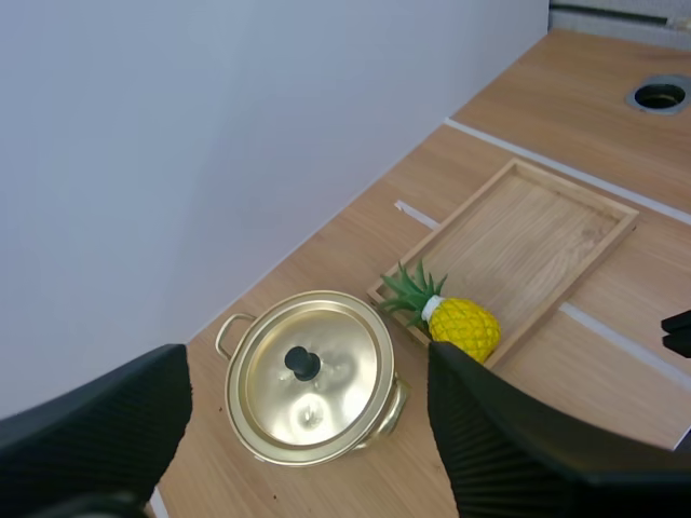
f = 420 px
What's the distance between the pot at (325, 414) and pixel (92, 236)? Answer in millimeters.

Straight line: 284 millimeters.

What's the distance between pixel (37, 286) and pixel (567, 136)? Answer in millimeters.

Straight line: 644 millimeters.

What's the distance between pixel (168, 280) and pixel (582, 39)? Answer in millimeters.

Straight line: 718 millimeters.

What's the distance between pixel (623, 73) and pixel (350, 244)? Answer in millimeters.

Straight line: 464 millimeters.

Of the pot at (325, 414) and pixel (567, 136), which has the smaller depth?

The pot at (325, 414) sits closer.

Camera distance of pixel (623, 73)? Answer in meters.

Close to 0.599 meters.

